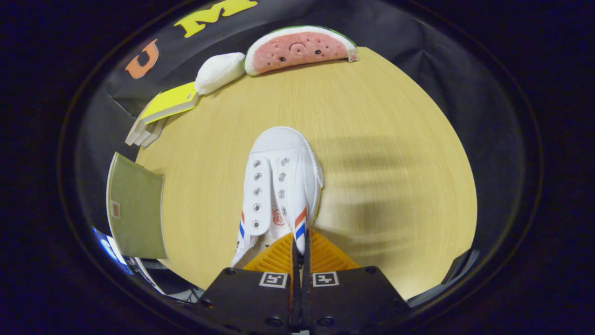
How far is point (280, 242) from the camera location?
11.7 centimetres

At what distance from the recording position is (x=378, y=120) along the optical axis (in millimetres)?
184

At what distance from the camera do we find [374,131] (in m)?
0.180

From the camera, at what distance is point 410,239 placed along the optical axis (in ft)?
0.398

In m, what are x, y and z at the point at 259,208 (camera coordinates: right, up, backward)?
(-0.040, -0.040, -0.134)

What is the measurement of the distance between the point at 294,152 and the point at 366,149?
0.092 meters

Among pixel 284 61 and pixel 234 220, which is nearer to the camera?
pixel 234 220

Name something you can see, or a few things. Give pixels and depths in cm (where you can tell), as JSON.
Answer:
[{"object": "white cushion", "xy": [220, 70], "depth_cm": 26.3}, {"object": "wooden table", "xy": [394, 139], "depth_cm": 16.9}, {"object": "watermelon plush", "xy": [299, 49]}, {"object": "white shoe", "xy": [278, 185], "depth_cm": 14.4}]

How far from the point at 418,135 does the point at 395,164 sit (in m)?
0.074

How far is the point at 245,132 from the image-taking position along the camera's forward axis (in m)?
0.232

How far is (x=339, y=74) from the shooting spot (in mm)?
237

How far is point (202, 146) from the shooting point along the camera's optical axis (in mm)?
252

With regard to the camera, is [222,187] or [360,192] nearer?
[360,192]

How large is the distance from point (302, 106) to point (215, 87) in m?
0.310

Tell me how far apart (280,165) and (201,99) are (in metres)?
0.460

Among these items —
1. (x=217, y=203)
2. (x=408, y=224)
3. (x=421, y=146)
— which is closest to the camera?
(x=408, y=224)

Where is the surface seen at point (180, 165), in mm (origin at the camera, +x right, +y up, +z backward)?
(-274, 15, -255)

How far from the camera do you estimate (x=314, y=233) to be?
0.131 m
